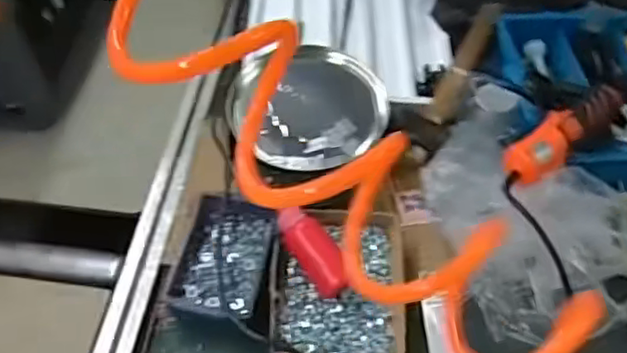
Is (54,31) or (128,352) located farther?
(54,31)

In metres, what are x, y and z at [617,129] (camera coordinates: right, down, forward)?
(0.378, -0.058, 0.814)

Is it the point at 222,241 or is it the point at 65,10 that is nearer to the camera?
the point at 222,241

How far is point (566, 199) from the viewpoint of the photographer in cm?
67.3

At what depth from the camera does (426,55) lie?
37.49 inches

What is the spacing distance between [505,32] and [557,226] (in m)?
0.332

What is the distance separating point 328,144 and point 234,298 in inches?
8.47

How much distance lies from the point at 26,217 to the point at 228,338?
1.869 feet

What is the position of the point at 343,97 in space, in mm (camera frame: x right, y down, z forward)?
(36, -97, 797)

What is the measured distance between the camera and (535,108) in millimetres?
815

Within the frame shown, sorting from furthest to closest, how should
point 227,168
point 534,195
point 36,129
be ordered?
1. point 36,129
2. point 227,168
3. point 534,195

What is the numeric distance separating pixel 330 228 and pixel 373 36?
369 millimetres

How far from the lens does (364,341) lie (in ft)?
2.208

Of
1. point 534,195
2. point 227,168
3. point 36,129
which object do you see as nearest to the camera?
point 534,195

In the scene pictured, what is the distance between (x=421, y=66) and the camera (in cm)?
93.9

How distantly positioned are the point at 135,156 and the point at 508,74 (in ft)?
1.692

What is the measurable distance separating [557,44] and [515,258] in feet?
1.291

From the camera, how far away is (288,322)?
680 mm

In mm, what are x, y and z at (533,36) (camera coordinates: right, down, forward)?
(321, -203, 951)

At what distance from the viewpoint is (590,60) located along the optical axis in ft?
2.987

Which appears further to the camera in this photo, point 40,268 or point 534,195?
point 40,268

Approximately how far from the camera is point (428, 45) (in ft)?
3.179

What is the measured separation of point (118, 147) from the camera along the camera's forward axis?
0.888m
